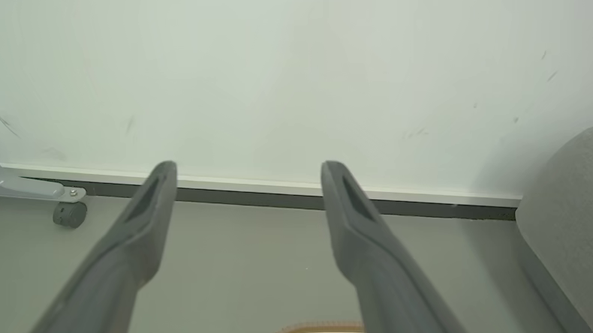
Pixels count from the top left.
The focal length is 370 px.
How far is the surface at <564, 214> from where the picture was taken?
Approx. 24.1 in
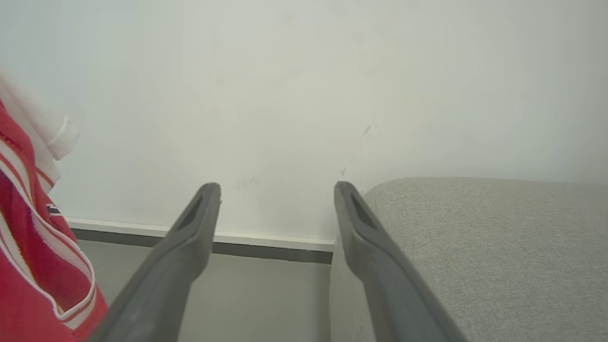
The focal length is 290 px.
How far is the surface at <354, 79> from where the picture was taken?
Approx. 19.0 in
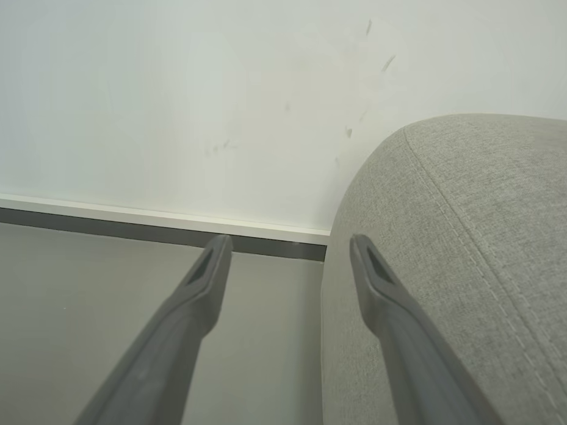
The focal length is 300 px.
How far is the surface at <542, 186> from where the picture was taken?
Approx. 5.3 in
